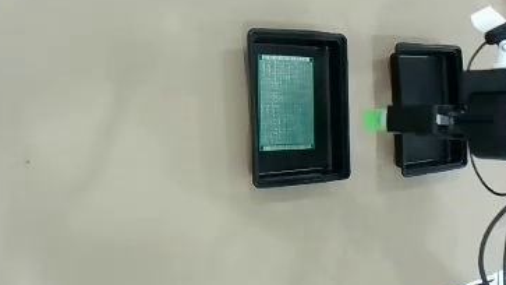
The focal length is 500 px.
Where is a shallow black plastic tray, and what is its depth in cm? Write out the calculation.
Position in the image: (321, 162)
Opposite edges: (296, 31), (301, 183)
Span in the image = sqrt((301 - 296)^2 + (183 - 31)^2) = 152 px
True span: about 18.8 cm
Depth = focal length * true span / span in the image = 500 * 18.8 / 152 = 61.8 cm
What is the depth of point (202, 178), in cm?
59.0
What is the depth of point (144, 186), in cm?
55.8
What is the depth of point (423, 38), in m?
0.726
